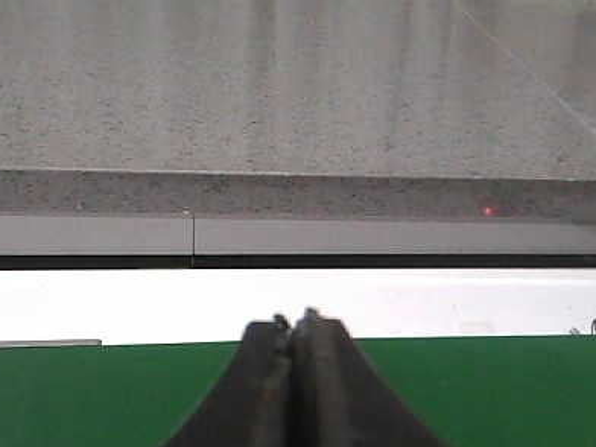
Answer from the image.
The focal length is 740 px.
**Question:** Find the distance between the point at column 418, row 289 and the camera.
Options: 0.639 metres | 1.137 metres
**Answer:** 0.639 metres

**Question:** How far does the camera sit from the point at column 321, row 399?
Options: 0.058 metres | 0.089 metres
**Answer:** 0.089 metres

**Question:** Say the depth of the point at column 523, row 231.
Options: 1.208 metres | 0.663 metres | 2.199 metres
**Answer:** 0.663 metres

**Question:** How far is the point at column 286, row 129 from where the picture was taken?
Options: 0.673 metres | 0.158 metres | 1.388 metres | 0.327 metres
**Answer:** 0.673 metres

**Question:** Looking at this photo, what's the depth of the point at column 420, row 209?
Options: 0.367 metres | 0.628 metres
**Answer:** 0.628 metres

